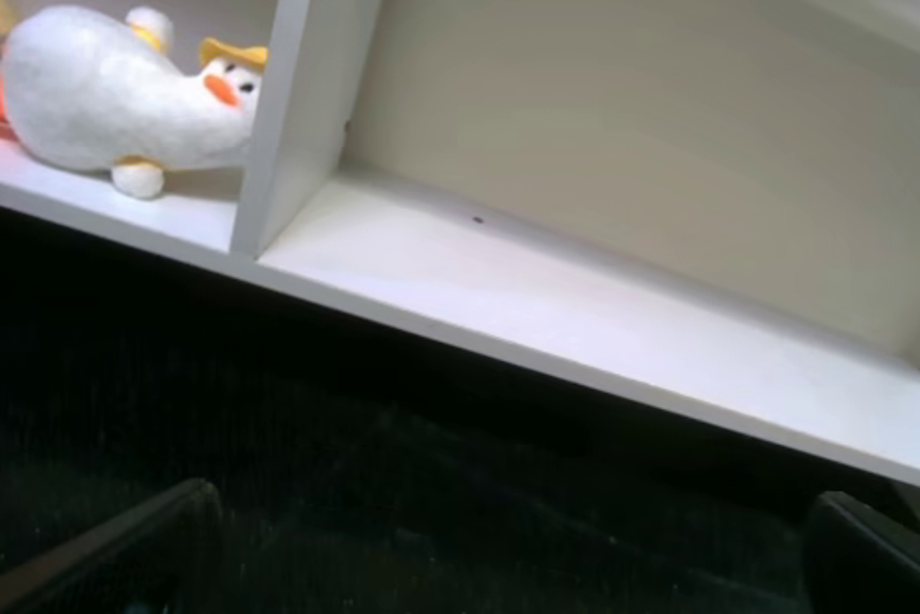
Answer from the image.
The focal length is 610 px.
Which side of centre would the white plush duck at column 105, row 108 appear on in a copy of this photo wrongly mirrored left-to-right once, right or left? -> right
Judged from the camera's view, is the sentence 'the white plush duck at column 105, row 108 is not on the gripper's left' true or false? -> false
